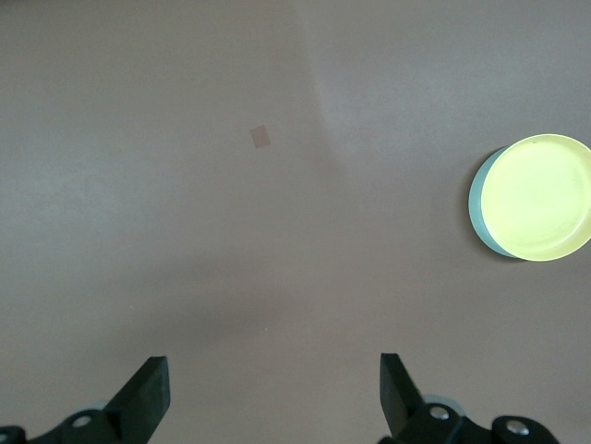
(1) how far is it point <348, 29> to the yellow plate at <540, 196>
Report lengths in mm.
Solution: Around 384 millimeters.
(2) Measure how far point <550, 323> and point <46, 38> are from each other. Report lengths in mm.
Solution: Around 898 millimeters.
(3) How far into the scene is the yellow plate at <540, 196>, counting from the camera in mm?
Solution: Around 541 millimeters.
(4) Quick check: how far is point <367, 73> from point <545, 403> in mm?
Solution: Around 611 millimeters.
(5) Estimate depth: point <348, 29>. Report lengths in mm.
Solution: Around 522 millimeters.
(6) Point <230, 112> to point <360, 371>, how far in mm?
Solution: Around 461 millimeters.
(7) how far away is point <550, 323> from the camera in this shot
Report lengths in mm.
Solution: Around 576 millimeters.
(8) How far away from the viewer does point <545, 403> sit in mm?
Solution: Around 592 millimeters.
